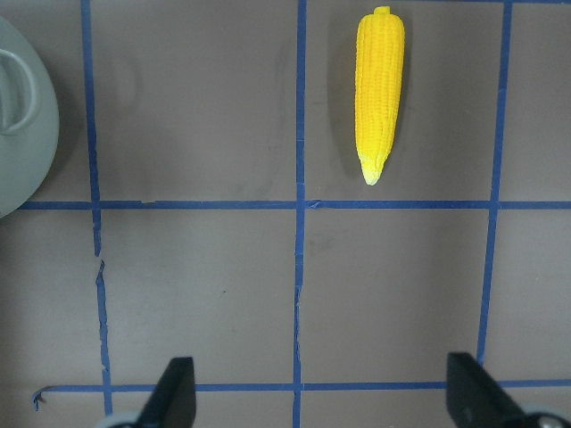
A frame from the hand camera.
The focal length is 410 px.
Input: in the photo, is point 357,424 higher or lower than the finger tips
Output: lower
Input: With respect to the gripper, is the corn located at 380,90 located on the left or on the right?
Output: right
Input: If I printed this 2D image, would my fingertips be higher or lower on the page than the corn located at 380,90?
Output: lower
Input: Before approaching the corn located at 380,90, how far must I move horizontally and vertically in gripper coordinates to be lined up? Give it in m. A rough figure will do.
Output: right: 0.08 m, then up: 0.16 m
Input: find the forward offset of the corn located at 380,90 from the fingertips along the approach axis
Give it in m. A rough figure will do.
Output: 0.30 m
